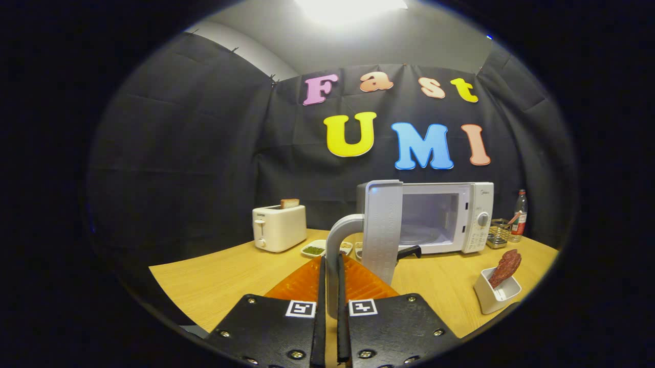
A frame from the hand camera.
Input: Tell which is farther away: the white toaster at (278, 227) or the point at (406, 168).
(A) the white toaster at (278, 227) (B) the point at (406, 168)
Output: B
Input: Tell which is farther away: the point at (387, 206) or the wooden table at (225, 281).
(A) the wooden table at (225, 281) (B) the point at (387, 206)
Output: A
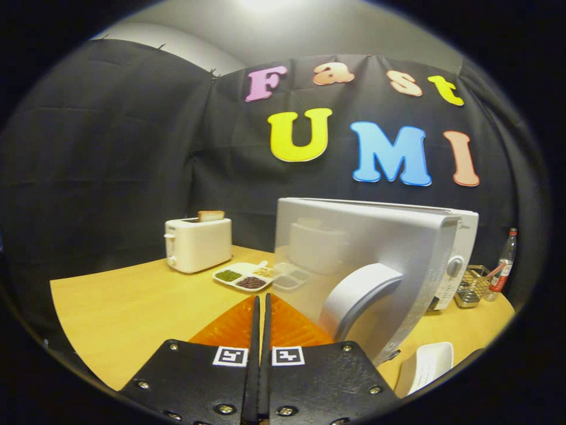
Input: Tell which is farther away: the point at (150, 223) or the white divided tray at (245, 276).
(A) the point at (150, 223) (B) the white divided tray at (245, 276)
Output: A
Input: Tell which is farther away: the point at (303, 121) or the orange mat at (237, 324).
(A) the point at (303, 121) (B) the orange mat at (237, 324)
Output: A
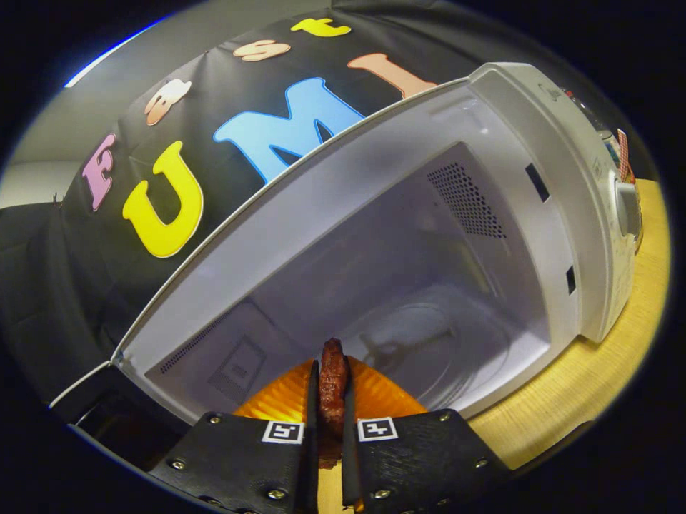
Input: Tell which is farther away: the point at (227, 103) or the point at (382, 306).
(A) the point at (382, 306) (B) the point at (227, 103)
Output: B
Input: Tell which is farther away: the point at (368, 282) or the point at (152, 236).
(A) the point at (152, 236) (B) the point at (368, 282)
Output: A
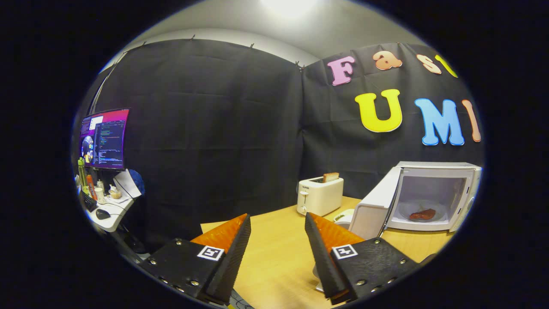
Input: Tell which is farther away: the small pale dish at (344, 216) or the wooden table at (274, 244).
(A) the small pale dish (B) the wooden table
Output: A
Input: Tell which is farther away: the white toaster at (319, 195) or the point at (380, 161).
(A) the white toaster at (319, 195) (B) the point at (380, 161)
Output: B
